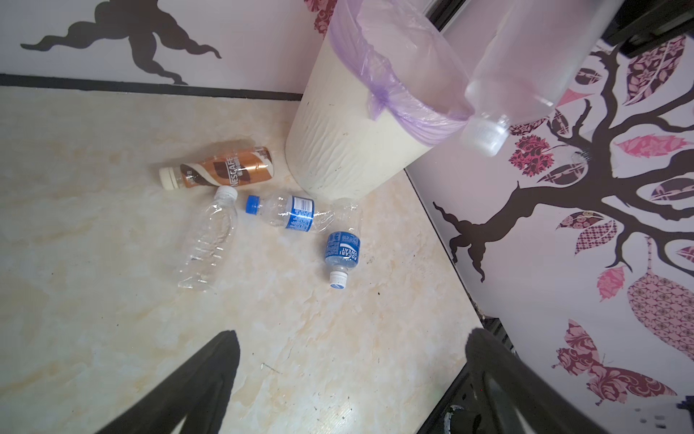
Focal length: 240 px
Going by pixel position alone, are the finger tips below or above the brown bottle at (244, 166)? In the frame, the finger tips are below the brown bottle at (244, 166).
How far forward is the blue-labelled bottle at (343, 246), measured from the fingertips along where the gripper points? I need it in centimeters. 30.2 centimeters from the fingertips.
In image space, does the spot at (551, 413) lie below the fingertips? Yes.
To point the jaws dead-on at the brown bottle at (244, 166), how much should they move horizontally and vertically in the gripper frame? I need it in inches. The in-plane displacement from the gripper axis to the brown bottle at (244, 166) amounts to 6.8 inches to the left and 1.4 inches down.
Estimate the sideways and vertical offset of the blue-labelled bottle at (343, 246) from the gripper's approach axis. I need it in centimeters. To center the blue-labelled bottle at (343, 246) on the tool axis, the gripper moves 0.9 centimeters to the left and 16.9 centimeters down.
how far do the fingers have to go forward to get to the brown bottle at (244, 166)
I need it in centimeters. It's 32.8 centimeters.
